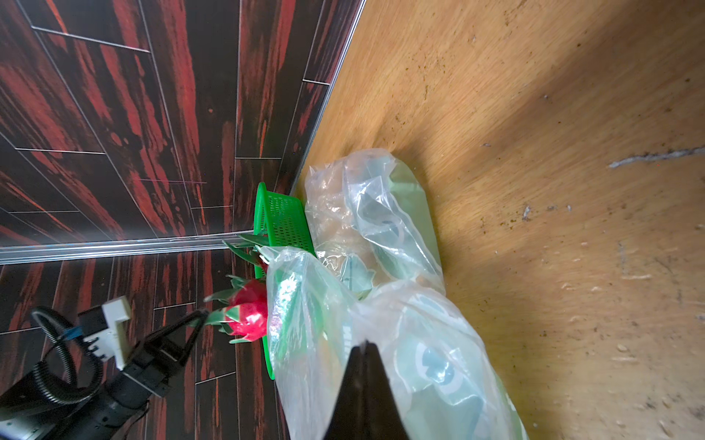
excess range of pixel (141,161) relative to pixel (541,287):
360 mm.
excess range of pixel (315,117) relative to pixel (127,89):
163 mm.
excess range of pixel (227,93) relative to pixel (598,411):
306 mm.
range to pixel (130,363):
326 mm.
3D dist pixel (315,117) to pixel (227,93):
178 mm.
